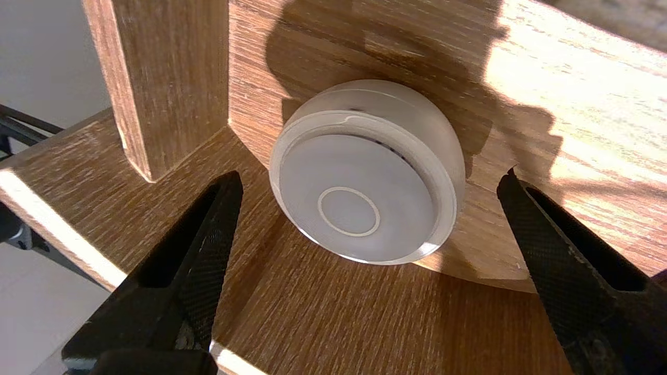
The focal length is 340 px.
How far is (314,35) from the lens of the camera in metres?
0.153

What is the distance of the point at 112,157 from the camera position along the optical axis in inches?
6.01

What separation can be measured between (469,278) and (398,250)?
0.340ft

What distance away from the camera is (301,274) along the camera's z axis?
196mm

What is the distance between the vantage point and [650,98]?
124 mm

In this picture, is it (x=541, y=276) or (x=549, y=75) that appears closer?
(x=541, y=276)

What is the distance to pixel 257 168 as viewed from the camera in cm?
21.1

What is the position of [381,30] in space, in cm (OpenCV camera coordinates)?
(1.9, -6.6, 14.1)

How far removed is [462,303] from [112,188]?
19.8cm

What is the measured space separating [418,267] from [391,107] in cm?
13.8

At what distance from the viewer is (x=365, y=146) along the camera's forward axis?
0.370 ft

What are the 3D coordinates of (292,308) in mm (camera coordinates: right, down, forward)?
(-23, 64, 182)

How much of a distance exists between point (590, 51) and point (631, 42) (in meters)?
0.011

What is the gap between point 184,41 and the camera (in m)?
0.139

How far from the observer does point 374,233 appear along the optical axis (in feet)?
0.435

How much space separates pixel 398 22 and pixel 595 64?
75mm

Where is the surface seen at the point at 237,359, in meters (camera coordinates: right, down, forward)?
(-0.046, 0.081, 0.160)

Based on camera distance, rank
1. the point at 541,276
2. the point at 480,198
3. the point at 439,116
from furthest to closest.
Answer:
the point at 480,198
the point at 439,116
the point at 541,276

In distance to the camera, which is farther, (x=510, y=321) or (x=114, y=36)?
(x=510, y=321)

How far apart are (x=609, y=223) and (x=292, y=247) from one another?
6.44 inches

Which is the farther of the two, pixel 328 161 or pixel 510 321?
pixel 510 321

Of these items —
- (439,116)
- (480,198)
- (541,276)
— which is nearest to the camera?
(541,276)

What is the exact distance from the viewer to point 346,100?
0.386 feet
